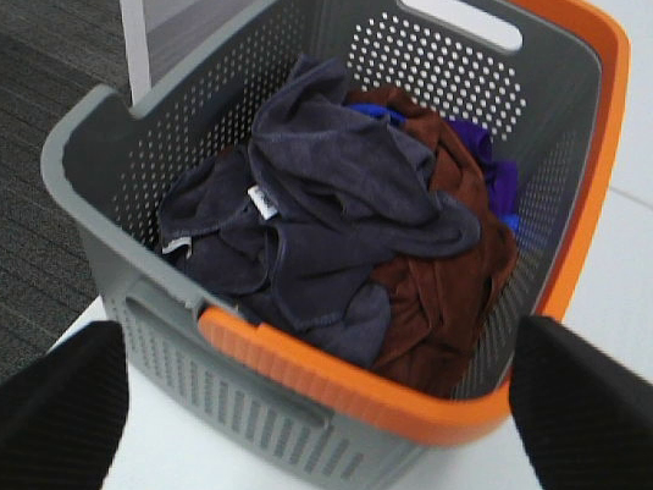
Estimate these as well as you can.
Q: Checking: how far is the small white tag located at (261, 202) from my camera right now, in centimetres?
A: About 44.0 cm.
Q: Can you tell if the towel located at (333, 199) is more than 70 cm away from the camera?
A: No.
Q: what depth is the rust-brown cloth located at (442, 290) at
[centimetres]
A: About 42.5 cm.
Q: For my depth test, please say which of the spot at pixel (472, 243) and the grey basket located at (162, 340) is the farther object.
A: The spot at pixel (472, 243).
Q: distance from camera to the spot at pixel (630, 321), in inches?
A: About 21.1 in.
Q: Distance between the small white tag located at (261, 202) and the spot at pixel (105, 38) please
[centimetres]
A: About 151.3 cm.
